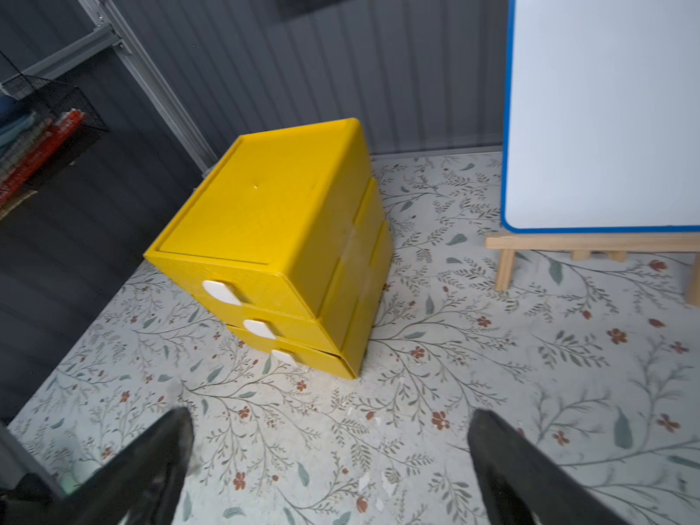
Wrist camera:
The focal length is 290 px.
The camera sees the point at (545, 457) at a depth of 7.4 centimetres.
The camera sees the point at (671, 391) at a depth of 30.6 centimetres.
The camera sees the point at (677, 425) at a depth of 29.1 centimetres.
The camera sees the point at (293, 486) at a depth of 34.3 centimetres.
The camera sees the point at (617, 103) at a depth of 26.8 centimetres.
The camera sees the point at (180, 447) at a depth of 8.8 centimetres.
